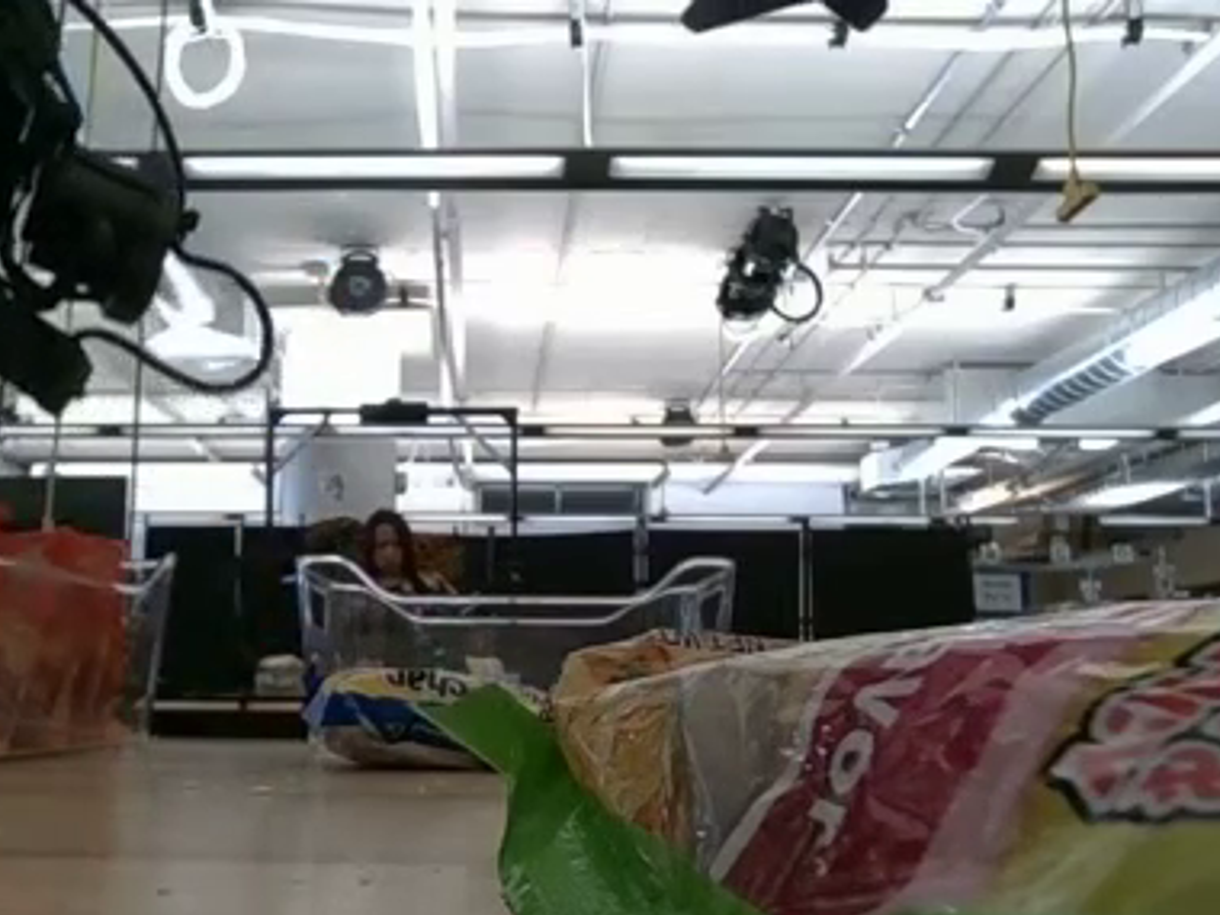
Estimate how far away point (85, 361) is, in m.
0.50
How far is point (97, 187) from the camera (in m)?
0.52
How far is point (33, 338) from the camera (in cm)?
48.5
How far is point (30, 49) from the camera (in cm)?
49.7
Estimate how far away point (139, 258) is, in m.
0.53
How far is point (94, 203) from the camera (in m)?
0.52
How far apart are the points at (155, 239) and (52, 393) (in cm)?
10.0
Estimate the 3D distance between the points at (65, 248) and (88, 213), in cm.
2.1
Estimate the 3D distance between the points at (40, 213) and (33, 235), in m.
0.01
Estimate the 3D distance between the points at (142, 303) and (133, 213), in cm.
4.5
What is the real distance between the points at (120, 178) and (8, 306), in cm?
10.6
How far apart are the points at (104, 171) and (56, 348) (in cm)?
11.5
